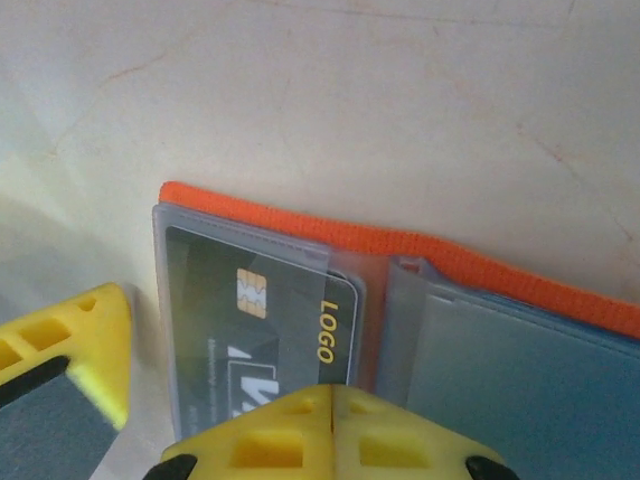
The front-to-back separation from the spot at pixel column 622, row 448 back to the spot at pixel column 251, row 24 is 1 in.
The distance separating the spot at pixel column 620, row 232 and the spot at pixel column 436, row 471 is roughly 2 in.
The image puts the spot at pixel column 436, row 471 at a depth of 2 in.
Relative to the camera, the spot at pixel column 361, row 31 sits at a depth of 3 in.
The image puts the spot at pixel column 290, row 255 at a depth of 4 in.
